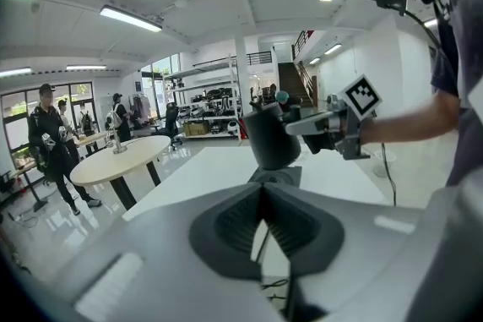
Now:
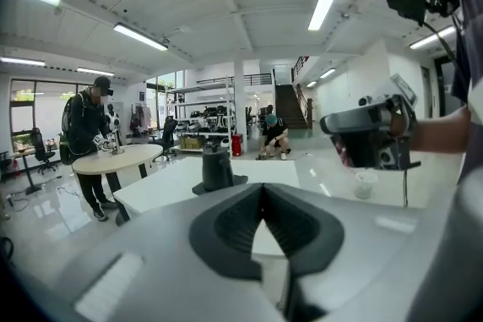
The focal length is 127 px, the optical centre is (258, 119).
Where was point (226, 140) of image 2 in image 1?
[233, 123]
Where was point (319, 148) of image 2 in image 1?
hidden
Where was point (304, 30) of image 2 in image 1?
[314, 1]
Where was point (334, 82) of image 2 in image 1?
[340, 58]
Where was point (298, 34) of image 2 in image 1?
[306, 6]
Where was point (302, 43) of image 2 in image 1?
[309, 16]
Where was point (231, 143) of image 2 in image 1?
[239, 126]
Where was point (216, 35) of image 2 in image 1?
[215, 10]
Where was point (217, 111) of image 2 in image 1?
[221, 93]
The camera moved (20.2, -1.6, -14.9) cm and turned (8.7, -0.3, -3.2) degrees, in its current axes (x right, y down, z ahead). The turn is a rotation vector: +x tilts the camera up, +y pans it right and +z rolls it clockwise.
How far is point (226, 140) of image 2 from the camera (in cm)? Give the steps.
Match in image 1: (233, 123)
Lens distortion: small
Corrected for the turn = (233, 123) rotated by (-8.7, 0.3, 3.2) degrees = (233, 141)
Disparity in x = 233 − 226 = 7 px, too small to triangulate
Estimated depth ≈ 315.0 cm
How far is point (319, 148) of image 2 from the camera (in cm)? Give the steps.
Match in image 1: hidden, so can't triangulate
Estimated depth ≈ 311.8 cm
